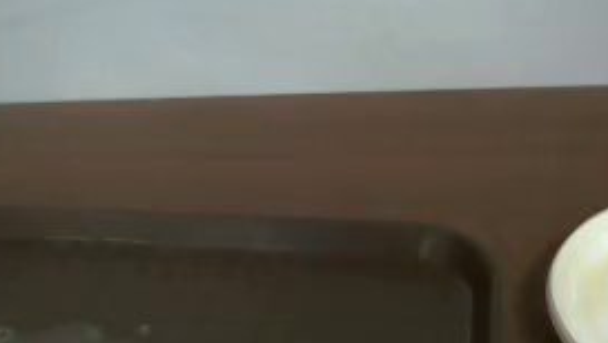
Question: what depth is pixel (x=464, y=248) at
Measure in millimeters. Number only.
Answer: 402

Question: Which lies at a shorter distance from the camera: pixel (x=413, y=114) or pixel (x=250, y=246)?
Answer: pixel (x=250, y=246)

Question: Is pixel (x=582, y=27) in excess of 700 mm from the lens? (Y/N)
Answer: N

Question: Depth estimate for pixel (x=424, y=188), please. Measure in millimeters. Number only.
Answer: 481

